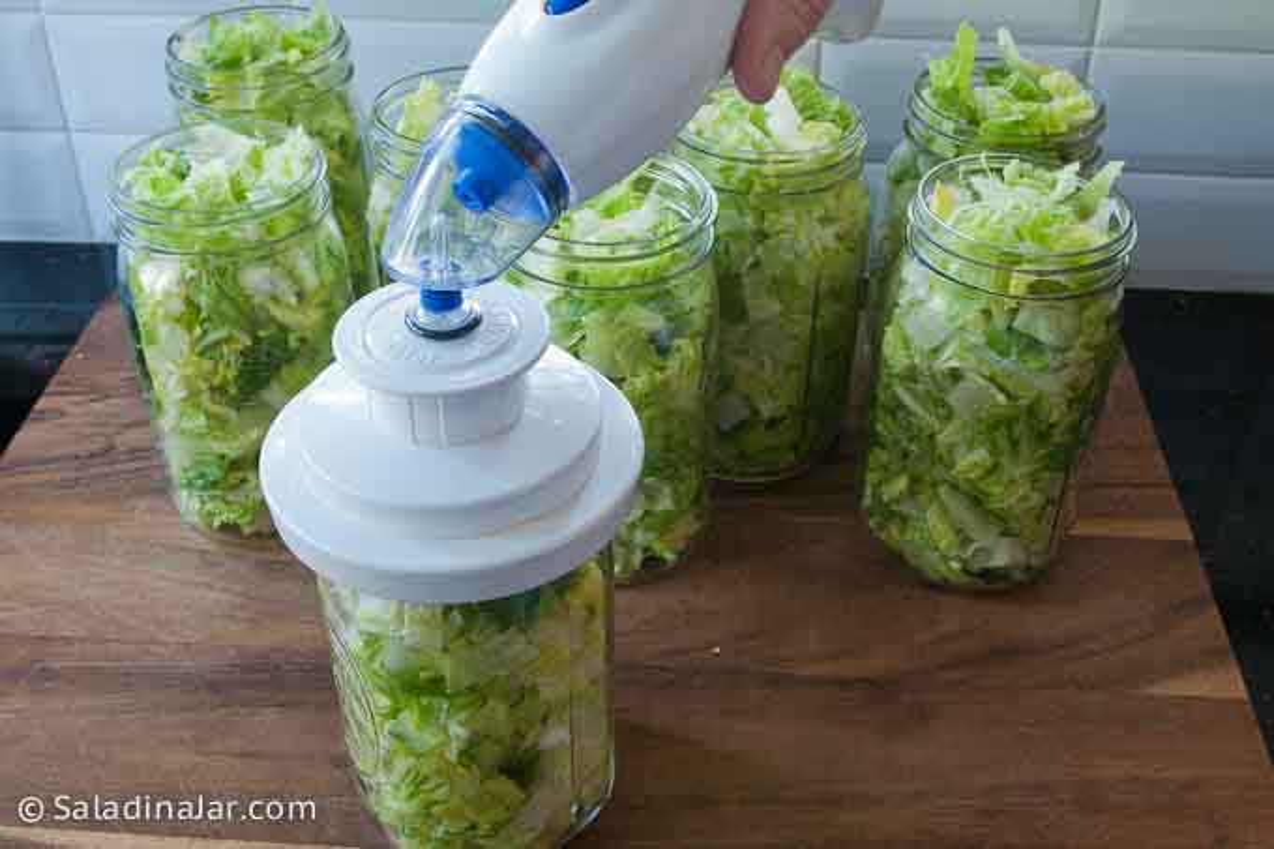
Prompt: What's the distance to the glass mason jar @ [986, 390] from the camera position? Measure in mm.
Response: 843 mm

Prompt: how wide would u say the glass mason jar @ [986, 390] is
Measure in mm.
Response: 88 mm

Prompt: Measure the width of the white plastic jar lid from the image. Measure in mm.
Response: 122 mm

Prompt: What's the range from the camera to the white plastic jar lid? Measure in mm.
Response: 712 mm

